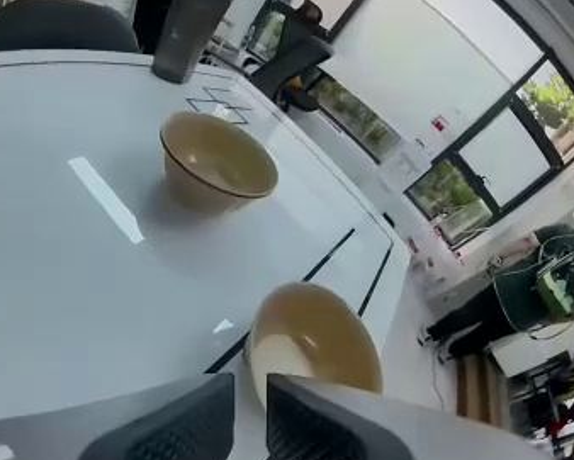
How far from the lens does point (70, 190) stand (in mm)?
166

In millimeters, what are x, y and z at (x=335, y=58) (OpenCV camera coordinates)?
(561, -1853, 2533)

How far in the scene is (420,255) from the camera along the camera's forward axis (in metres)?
2.51

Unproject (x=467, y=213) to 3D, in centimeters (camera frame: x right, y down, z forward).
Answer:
(200.4, -20.6, 260.4)

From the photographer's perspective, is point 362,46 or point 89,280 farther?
point 362,46

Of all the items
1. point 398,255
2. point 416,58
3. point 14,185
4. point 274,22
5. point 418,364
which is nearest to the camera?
point 14,185

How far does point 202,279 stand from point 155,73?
0.38 meters

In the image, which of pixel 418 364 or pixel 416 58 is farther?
pixel 416 58

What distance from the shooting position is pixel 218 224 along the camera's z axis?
24.7 cm

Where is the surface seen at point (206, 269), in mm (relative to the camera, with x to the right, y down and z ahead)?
(-68, 33, 207)

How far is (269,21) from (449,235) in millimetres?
3260

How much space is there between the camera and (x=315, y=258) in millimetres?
311

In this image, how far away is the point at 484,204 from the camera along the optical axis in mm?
2481

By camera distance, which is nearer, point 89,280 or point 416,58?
point 89,280

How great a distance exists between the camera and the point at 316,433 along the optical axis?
2.66 inches

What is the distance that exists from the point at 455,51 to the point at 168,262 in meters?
3.06

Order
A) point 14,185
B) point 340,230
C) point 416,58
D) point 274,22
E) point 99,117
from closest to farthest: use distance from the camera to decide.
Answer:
1. point 14,185
2. point 99,117
3. point 340,230
4. point 416,58
5. point 274,22

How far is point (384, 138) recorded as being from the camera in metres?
2.70

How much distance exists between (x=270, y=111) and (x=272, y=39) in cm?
300.0

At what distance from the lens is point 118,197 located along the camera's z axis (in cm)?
19.2

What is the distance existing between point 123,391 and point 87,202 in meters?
0.15

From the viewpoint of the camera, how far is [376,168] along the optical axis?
229.5 cm

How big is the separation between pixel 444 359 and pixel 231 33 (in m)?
3.91
